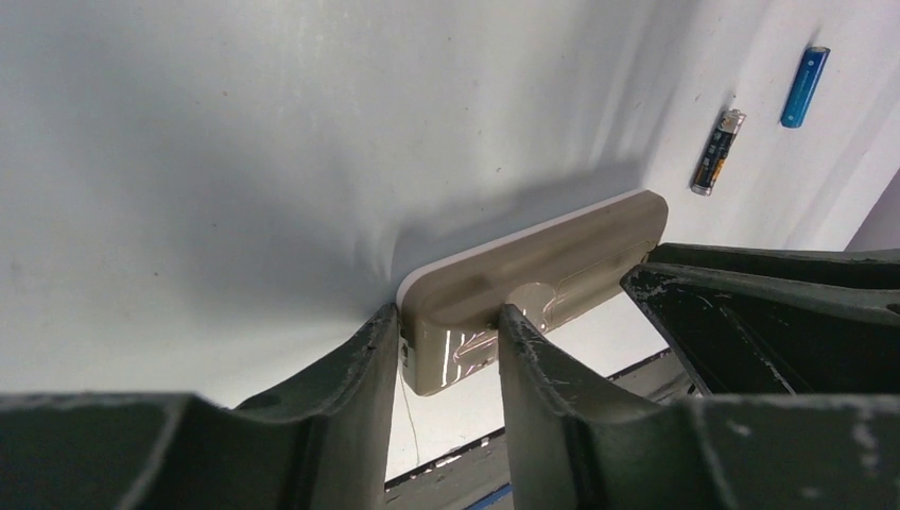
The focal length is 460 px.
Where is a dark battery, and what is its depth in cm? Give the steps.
Position in the image: (710, 165)
Opposite edges: (697, 193), (735, 109)
Apparent size = sqrt((735 - 697)^2 + (193 - 109)^2) = 92 px
Real size: about 4.3 cm
Depth = focal length * real size / apparent size = 460 * 4.3 / 92 = 21.5 cm
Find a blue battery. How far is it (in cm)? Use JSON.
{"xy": [808, 77], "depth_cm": 24.7}
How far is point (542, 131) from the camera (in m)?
0.15
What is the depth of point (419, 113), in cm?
12.1
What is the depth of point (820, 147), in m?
0.34
